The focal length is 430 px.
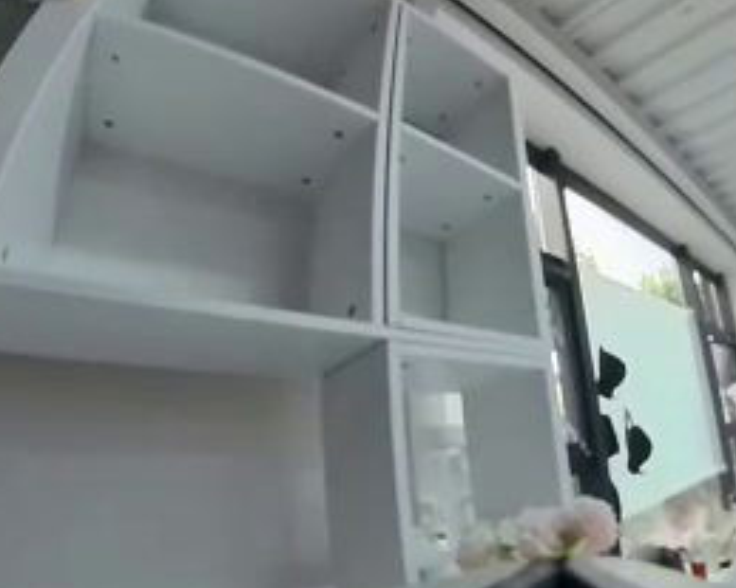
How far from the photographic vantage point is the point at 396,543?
423 mm

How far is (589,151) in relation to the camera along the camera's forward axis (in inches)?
75.17

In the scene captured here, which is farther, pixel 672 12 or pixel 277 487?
pixel 672 12

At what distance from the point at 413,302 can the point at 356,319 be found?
0.317 m

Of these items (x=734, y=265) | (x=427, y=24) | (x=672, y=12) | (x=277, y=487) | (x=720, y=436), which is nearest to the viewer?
(x=277, y=487)

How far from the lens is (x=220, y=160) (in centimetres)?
70.2

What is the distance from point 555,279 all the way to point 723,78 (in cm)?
143.3

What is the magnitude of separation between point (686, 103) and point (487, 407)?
2198 mm

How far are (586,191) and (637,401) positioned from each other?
118.1 cm

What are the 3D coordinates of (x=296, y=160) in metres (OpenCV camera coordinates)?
(-0.115, -0.206, 0.700)

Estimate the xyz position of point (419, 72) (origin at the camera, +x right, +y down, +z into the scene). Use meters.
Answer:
(0.080, -0.453, 0.856)

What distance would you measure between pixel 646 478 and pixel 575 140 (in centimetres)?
170.2

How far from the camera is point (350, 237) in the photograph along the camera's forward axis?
602mm

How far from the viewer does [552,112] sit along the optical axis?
1.722m

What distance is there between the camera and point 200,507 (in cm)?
62.0

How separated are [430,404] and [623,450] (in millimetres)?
1289

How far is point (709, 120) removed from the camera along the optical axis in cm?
183.8

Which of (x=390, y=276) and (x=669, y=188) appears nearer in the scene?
(x=390, y=276)

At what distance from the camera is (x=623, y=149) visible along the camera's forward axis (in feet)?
6.129

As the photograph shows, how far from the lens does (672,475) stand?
1701 mm

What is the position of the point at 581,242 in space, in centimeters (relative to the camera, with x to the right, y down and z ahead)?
(103.1, -28.2, 195.4)

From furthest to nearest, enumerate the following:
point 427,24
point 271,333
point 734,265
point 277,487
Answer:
point 734,265 > point 427,24 > point 277,487 > point 271,333
